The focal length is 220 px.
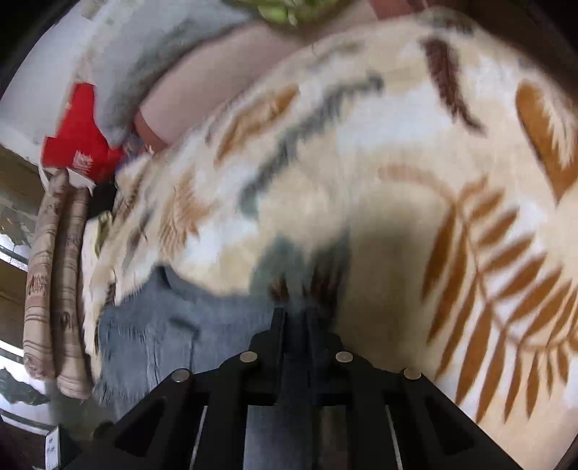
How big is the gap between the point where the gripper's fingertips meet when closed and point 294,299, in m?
0.023

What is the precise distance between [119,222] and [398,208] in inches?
24.79

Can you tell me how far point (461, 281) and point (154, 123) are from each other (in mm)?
701

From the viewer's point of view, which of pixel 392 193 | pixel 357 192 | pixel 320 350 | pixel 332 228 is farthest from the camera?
pixel 332 228

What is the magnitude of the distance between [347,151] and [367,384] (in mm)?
146

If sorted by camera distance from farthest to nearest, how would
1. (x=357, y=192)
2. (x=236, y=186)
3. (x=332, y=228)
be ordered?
1. (x=236, y=186)
2. (x=332, y=228)
3. (x=357, y=192)

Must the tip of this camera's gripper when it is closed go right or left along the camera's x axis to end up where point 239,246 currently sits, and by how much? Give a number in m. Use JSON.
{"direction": "left", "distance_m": 0.046}

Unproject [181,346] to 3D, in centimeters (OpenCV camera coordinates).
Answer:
(-10.8, 8.9, 18.3)

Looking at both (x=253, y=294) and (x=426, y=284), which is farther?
(x=253, y=294)

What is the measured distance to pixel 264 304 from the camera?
0.517 ft

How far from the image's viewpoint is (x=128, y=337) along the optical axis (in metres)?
0.226

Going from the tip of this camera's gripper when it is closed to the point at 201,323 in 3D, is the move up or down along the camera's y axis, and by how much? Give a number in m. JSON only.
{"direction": "down", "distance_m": 0.024}

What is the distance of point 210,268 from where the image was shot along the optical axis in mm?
208

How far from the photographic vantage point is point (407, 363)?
9.5 cm

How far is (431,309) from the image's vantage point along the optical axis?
3.70 inches

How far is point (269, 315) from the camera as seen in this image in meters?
0.147

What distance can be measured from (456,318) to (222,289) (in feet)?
0.578

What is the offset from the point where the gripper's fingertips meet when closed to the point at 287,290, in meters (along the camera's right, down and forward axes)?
(-0.005, -0.011, 0.027)

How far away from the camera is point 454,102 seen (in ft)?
0.410

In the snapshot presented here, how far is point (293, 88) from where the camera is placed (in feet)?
0.840

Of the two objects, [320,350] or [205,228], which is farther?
[205,228]

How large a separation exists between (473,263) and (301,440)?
14.5cm

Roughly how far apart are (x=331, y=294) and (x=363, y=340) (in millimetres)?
37

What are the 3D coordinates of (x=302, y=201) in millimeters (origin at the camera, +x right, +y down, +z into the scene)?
(8, -42, 174)

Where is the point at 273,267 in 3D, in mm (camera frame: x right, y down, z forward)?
(-14, 10, 165)

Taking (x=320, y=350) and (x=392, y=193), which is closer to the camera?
(x=320, y=350)

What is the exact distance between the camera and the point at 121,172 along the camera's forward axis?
1.836 feet
